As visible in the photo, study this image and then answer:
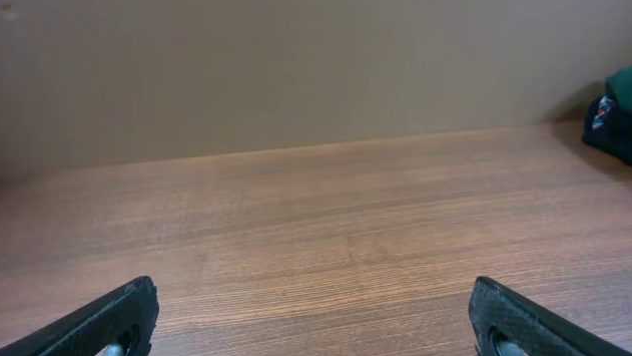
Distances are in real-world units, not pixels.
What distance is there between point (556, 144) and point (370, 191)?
0.383m

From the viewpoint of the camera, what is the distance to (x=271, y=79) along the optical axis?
557 millimetres

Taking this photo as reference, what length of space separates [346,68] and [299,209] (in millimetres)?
269

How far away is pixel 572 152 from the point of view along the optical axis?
0.556 meters

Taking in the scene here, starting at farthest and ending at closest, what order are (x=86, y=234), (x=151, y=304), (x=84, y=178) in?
(x=84, y=178) > (x=86, y=234) > (x=151, y=304)

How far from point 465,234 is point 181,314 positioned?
31.9 cm

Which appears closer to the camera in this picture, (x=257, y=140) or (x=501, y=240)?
(x=501, y=240)

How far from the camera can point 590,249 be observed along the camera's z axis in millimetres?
351

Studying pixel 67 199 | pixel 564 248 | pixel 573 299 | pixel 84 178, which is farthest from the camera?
pixel 84 178

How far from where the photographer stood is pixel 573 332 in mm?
62

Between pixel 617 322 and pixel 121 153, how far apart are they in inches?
27.86

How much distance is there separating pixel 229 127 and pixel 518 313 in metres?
0.569

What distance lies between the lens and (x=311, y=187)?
19.60 inches

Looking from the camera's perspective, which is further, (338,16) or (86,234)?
(338,16)

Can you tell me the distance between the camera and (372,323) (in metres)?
0.286

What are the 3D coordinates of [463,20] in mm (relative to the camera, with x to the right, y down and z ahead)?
(249, -266, 545)

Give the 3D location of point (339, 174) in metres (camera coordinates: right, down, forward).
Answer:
(0.037, -0.005, 0.525)

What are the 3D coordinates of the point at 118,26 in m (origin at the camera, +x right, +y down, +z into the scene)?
(-0.296, -0.227, 0.483)

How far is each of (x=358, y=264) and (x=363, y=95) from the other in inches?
13.56

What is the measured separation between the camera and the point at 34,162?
57.8 cm

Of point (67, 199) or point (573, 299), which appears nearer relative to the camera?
point (573, 299)

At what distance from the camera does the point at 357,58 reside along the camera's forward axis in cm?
55.6

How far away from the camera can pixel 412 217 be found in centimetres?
41.8
